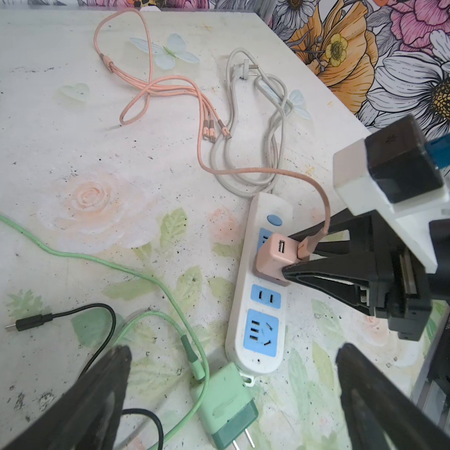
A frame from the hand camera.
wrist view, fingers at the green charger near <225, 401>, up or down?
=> Aiming the end effector at the green charger near <225, 401> requires, in the camera image, a move down.
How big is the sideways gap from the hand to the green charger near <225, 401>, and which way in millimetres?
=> The horizontal offset in the image from the tool tip to the green charger near <225, 401> is 5 mm to the left.
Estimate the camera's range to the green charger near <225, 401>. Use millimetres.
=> From where the picture was taken, the green charger near <225, 401> is about 208 mm away.
